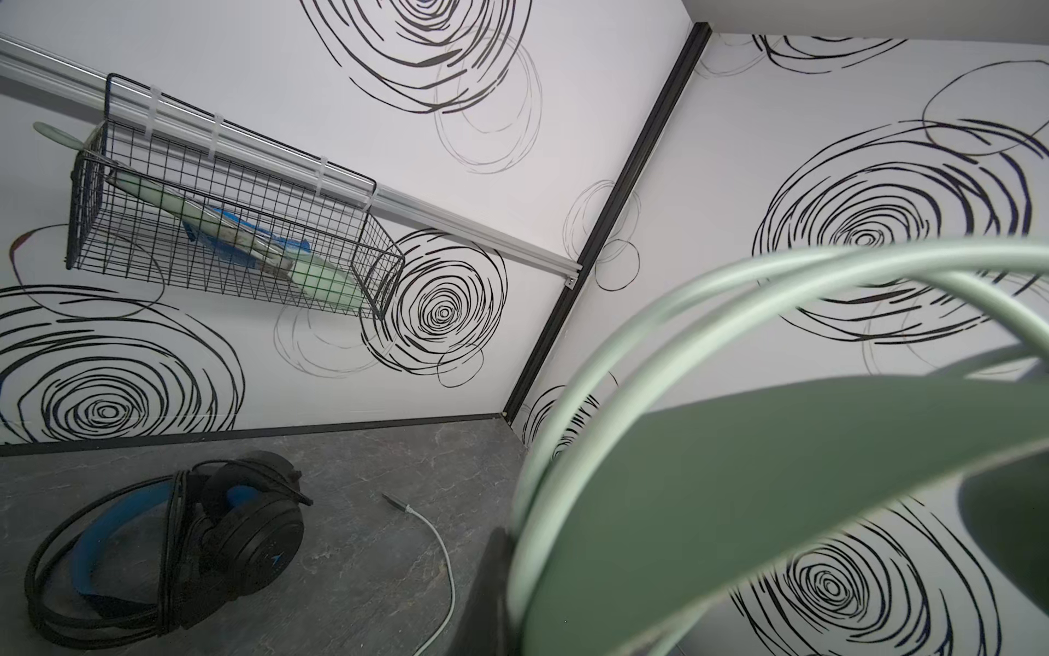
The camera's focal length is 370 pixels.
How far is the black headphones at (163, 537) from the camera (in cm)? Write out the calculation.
Physical span ≈ 17.1 cm
Endpoints: (145, 480), (192, 624)
Span in the image = √((192 − 145)² + (624 − 480)²) = 151 px
Distance = focal length × physical span / span in the image = 370 × 17.1 / 151 = 41.9 cm
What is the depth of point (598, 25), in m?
0.63
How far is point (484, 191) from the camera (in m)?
0.67
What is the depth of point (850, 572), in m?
0.53
